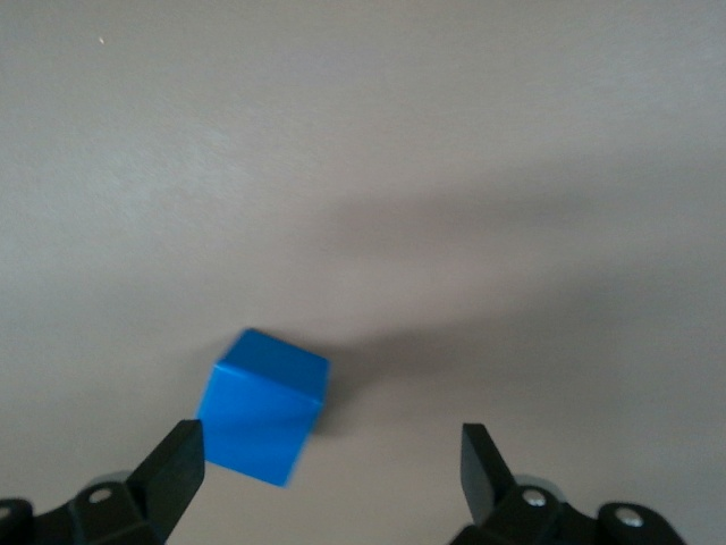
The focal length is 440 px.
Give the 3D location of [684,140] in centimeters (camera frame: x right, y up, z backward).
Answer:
(16.1, 6.8, -22.0)

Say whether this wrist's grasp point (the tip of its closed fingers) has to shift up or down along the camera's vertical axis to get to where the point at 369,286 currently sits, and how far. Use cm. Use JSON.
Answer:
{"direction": "up", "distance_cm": 5.3}

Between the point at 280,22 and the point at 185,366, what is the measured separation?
7.25 inches

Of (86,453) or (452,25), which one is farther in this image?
(86,453)

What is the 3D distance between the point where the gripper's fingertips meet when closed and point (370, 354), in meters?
0.080

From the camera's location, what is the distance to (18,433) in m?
0.250

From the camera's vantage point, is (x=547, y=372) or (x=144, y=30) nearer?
(x=144, y=30)

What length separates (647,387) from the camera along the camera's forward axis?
0.246 meters

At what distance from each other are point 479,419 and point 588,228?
0.395 ft

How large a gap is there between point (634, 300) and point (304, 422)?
185mm

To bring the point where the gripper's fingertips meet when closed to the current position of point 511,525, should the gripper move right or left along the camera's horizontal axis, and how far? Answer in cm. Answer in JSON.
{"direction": "right", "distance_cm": 4.3}

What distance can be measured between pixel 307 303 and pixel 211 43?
0.136 meters

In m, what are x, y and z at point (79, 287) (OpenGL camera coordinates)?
(-0.153, -0.007, -0.233)

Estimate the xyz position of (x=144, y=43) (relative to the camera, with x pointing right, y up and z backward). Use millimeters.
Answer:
(-107, 111, -209)

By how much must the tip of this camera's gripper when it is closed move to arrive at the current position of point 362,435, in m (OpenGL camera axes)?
(0.009, -0.033, -0.087)

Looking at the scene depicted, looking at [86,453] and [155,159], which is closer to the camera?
[155,159]

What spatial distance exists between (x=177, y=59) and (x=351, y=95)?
86 millimetres

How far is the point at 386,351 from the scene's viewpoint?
241 millimetres

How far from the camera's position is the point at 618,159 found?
0.221 meters

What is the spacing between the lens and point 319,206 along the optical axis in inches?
8.87

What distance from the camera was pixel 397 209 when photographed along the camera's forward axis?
22.6cm

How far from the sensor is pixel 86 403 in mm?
246

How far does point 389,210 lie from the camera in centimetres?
22.6

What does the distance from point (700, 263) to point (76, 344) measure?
0.341 meters

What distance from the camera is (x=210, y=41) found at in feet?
0.687
